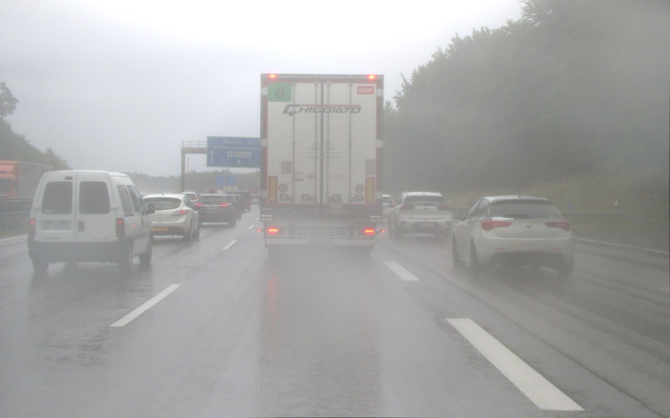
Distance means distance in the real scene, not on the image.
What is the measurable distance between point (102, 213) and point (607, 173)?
46.8m

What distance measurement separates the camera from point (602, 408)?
854 cm

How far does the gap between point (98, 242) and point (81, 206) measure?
0.69 m

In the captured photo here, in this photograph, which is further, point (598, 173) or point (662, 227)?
point (598, 173)

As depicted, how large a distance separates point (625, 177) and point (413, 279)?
1951 inches

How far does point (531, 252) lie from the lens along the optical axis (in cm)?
1966

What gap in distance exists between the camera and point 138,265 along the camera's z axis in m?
21.4

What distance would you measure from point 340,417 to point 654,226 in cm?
3278

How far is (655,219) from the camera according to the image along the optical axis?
55.0 meters

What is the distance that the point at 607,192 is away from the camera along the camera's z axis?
217 feet

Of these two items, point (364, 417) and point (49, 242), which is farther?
point (364, 417)

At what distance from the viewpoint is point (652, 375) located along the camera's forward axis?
10.0 m

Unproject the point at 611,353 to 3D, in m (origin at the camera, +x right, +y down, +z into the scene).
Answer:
(2.67, 1.42, 11.44)

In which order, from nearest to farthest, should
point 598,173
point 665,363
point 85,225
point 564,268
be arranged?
point 665,363 < point 564,268 < point 85,225 < point 598,173

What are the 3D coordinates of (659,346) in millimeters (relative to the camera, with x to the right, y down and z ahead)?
(3275, 1413, 11989)

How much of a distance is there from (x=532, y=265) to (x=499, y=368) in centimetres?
984

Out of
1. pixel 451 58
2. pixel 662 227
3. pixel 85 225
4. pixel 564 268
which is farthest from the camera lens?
pixel 662 227

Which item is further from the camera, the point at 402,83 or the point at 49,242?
the point at 402,83

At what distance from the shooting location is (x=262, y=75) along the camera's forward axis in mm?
24838

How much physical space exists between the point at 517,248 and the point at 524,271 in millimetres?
410

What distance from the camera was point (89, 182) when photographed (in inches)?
836

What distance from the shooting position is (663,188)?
59379mm

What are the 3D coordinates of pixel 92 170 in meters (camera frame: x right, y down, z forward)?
(-4.25, -0.61, 21.20)
